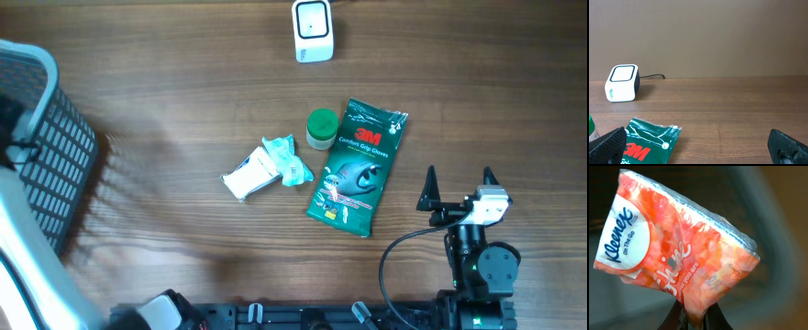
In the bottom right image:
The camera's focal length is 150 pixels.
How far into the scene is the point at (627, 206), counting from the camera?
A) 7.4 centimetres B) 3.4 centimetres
A)

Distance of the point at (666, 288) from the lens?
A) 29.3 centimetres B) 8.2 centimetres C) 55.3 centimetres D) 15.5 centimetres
B)

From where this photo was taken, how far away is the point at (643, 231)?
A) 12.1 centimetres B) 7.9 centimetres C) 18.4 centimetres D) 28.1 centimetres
B)

